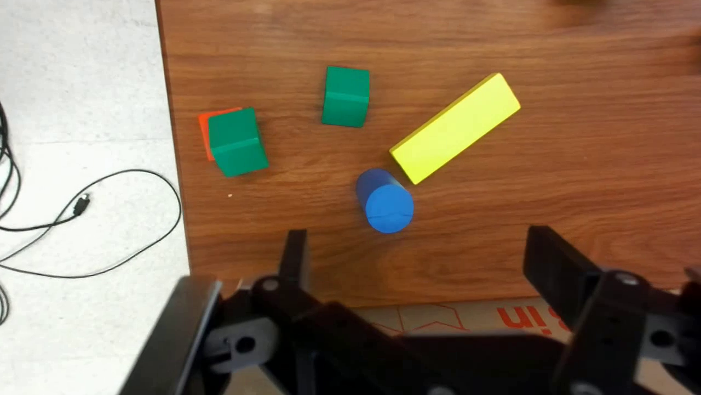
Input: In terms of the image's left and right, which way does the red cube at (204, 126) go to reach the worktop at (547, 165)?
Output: Right
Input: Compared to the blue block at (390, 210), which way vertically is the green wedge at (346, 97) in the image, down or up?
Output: Up
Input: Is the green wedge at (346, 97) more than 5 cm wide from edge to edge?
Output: Nope
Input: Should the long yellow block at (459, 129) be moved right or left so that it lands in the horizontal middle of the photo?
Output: Left
